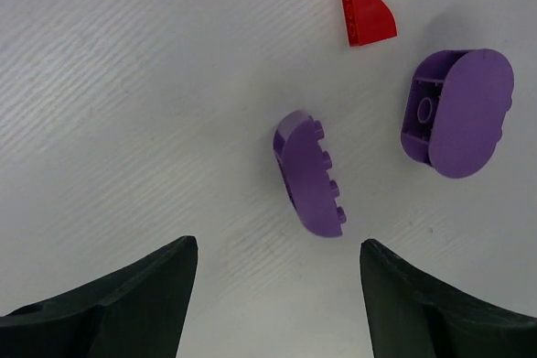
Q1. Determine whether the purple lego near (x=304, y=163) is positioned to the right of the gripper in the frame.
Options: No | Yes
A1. Yes

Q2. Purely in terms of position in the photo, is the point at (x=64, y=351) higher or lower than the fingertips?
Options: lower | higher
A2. lower

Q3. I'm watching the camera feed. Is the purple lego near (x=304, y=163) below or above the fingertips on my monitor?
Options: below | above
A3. above

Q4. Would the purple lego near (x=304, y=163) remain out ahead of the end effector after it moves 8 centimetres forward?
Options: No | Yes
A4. No

